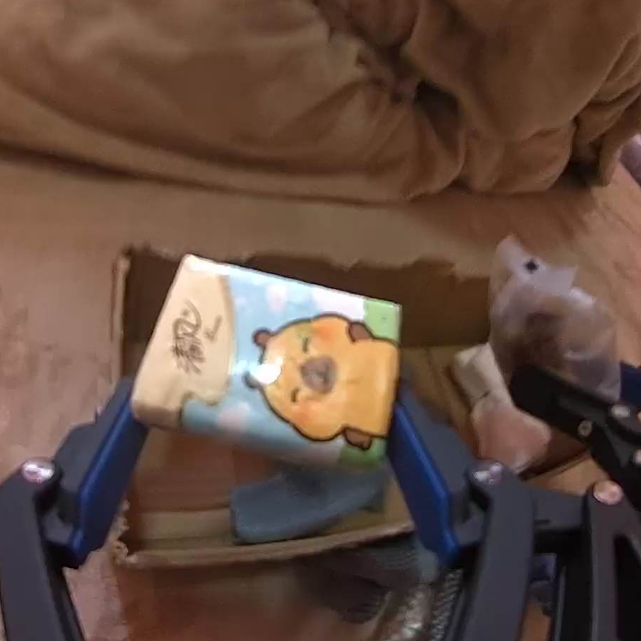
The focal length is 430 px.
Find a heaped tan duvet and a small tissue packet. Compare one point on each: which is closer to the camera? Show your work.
Heaped tan duvet: pixel (367, 24), depth ≈ 31.8 cm
Small tissue packet: pixel (264, 362), depth ≈ 10.3 cm
Comparison: 10.3 < 31.8
Closer: small tissue packet
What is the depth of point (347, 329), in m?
0.11
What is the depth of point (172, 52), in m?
0.26
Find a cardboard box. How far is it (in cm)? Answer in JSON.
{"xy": [178, 519], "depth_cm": 16.9}
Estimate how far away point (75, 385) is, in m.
0.21
